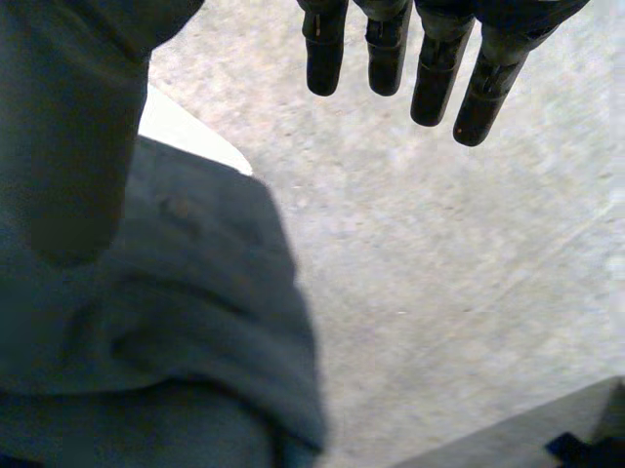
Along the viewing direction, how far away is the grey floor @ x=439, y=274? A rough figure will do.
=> The depth of the grey floor @ x=439, y=274 is 71 centimeters.
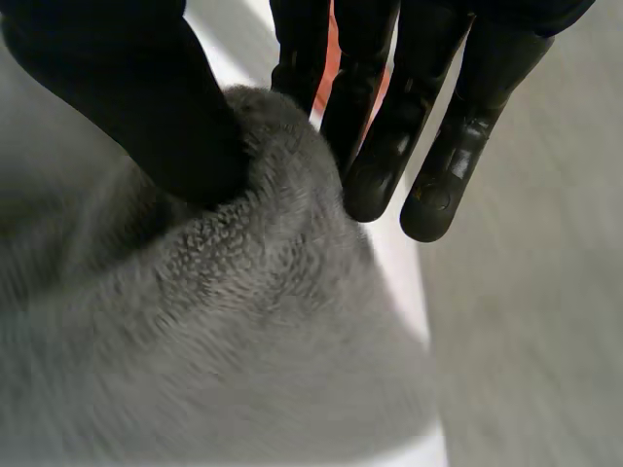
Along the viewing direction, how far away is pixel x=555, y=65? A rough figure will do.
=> The depth of pixel x=555, y=65 is 70 centimeters.
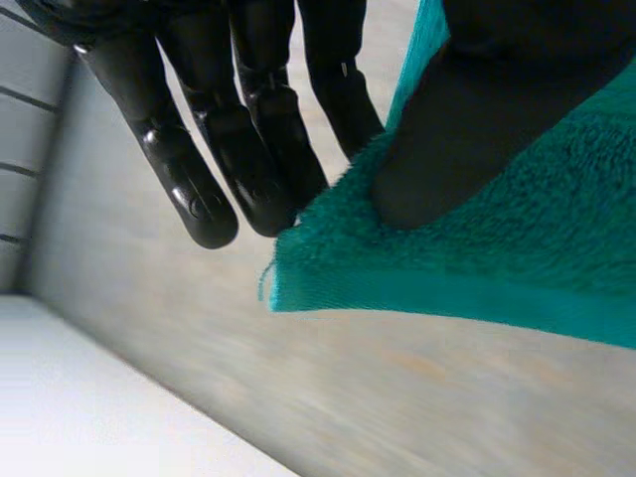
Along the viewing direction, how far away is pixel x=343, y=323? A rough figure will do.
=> The depth of pixel x=343, y=323 is 60 centimeters.
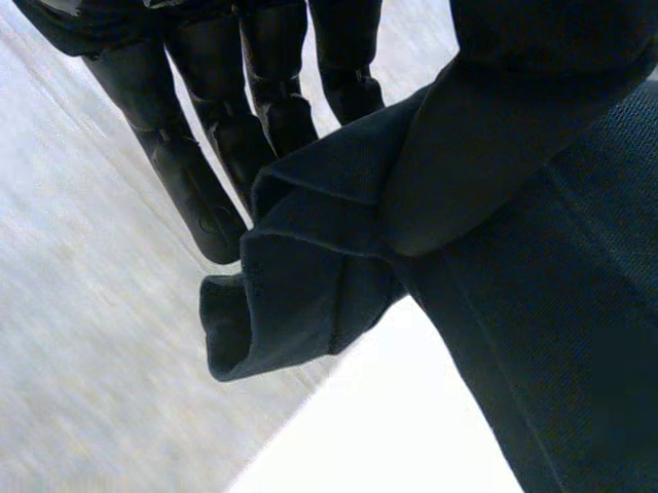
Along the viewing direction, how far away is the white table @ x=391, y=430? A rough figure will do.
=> The depth of the white table @ x=391, y=430 is 42 centimeters.
